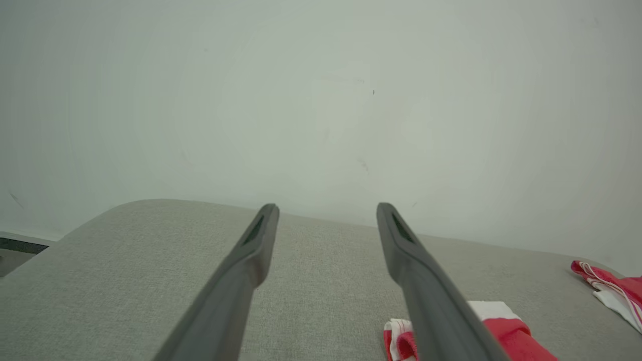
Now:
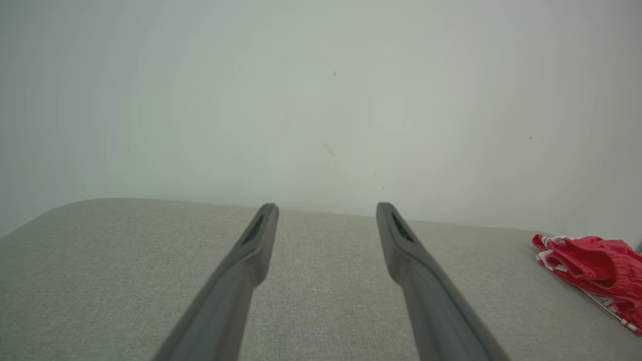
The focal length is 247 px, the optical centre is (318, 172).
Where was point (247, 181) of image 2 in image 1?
[284, 189]
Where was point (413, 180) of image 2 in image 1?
[446, 197]
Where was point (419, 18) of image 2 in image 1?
[457, 39]
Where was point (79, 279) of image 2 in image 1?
[147, 268]
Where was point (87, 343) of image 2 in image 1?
[156, 324]
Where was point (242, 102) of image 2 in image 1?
[284, 116]
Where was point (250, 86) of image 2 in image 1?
[292, 102]
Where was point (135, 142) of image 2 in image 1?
[188, 149]
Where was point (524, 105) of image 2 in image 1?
[568, 125]
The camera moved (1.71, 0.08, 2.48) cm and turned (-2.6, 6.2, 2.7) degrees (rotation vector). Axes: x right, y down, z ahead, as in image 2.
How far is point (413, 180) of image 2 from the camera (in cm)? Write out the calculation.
Same point in image 1: (446, 197)
Lens distortion: small
Corrected for the turn = (446, 197) rotated by (2.6, -6.2, -2.7) degrees = (414, 180)
Parallax in x = 414 - 413 = 1 px, too small to triangulate
Depth by eye: about 61.8 cm
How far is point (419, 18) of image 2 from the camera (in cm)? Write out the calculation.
Same point in image 1: (457, 39)
Lens distortion: small
Corrected for the turn = (457, 39) rotated by (2.6, -6.2, -2.7) degrees = (420, 26)
Parallax in y = 26 - 18 = 8 px, too small to triangulate
Depth by eye: about 47.8 cm
